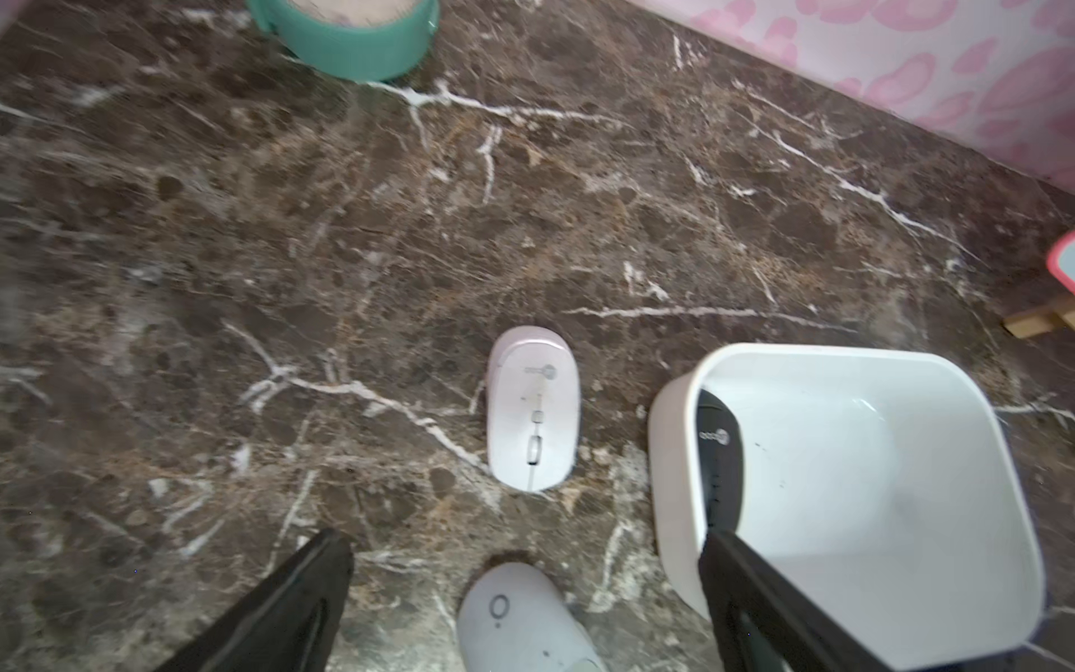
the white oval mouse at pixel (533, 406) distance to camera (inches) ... 9.0
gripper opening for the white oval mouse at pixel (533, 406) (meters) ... 0.058
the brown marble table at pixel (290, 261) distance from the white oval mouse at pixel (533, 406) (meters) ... 0.180
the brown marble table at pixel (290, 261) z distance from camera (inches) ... 9.7
